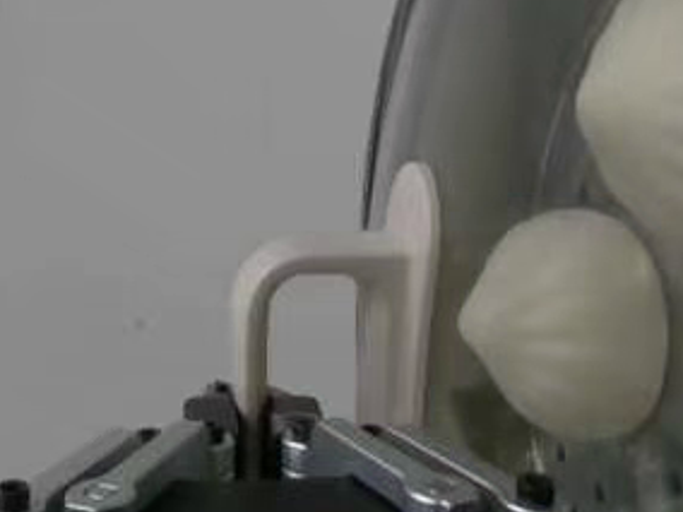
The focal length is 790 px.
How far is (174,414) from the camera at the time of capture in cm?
52.6

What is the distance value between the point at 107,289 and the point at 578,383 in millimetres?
330

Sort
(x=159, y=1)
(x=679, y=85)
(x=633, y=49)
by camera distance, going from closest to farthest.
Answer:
(x=679, y=85) → (x=633, y=49) → (x=159, y=1)

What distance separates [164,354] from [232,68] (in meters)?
0.192

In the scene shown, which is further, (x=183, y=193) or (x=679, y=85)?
(x=183, y=193)

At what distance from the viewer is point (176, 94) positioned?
0.490 meters

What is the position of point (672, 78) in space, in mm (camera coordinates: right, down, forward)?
(74, -41, 193)

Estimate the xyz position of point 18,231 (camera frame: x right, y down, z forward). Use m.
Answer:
(-0.209, -0.015, 0.484)

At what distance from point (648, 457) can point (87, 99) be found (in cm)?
36.6

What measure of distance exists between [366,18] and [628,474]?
0.322 metres

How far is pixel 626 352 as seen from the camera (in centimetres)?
25.6

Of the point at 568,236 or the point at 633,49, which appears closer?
the point at 633,49

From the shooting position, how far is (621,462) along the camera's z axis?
0.291m

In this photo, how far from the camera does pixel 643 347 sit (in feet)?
0.840

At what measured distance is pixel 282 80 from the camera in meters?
0.502

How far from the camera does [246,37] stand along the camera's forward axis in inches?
19.40

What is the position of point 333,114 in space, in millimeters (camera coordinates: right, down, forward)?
(-7, -91, 511)

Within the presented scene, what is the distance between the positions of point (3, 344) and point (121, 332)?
0.078m

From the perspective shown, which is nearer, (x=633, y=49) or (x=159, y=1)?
(x=633, y=49)

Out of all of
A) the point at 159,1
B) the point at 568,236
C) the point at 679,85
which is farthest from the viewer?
the point at 159,1

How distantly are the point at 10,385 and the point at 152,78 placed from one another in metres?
0.223

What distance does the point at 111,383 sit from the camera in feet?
1.682

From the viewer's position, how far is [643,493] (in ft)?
0.922
